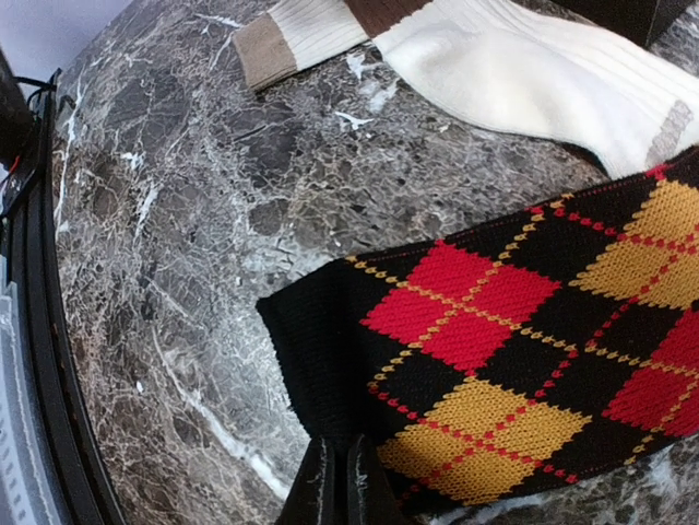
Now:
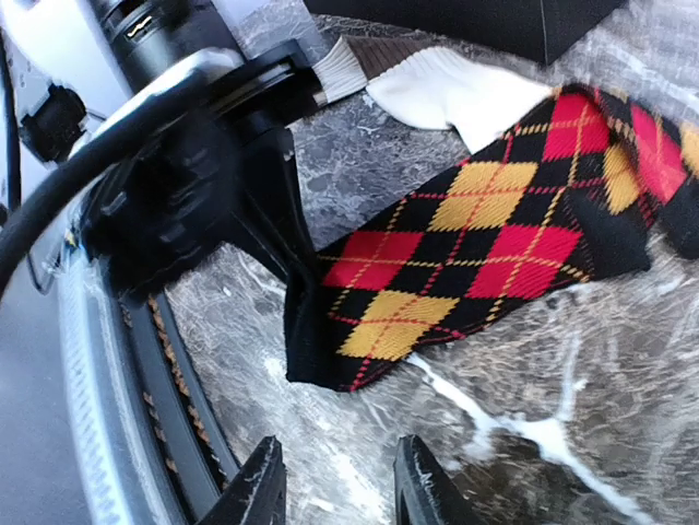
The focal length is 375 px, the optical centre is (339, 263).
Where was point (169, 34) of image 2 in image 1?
moved
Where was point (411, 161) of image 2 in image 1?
[427, 197]
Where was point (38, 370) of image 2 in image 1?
out of view
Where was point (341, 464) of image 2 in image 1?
out of view
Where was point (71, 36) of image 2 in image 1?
out of view
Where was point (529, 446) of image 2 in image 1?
out of view
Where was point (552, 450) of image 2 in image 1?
out of view
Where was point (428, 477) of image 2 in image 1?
on the gripper
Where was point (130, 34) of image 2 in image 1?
moved
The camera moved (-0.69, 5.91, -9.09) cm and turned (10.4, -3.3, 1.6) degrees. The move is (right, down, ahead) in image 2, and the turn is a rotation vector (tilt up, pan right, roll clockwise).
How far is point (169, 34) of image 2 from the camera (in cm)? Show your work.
In image 1: it moved, so can't triangulate
Depth ≈ 12.0 cm
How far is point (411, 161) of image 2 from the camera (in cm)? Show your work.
In image 1: (427, 197)
Lens distortion: small
With the camera's turn undone = (427, 197) rotated by (-10.4, 3.3, -1.6) degrees = (448, 263)
Disparity in y = 263 - 161 = 102 px
Pixels from centre = 263 - 263 = 0 px
Depth = (focal length * move down - pixels from centre * move ahead) / disparity = (375 * 5.91 - 0 * (-9.09)) / 102 = (2216.25 - 0) / 102 = 2216.25 / 102 = 21.7 cm
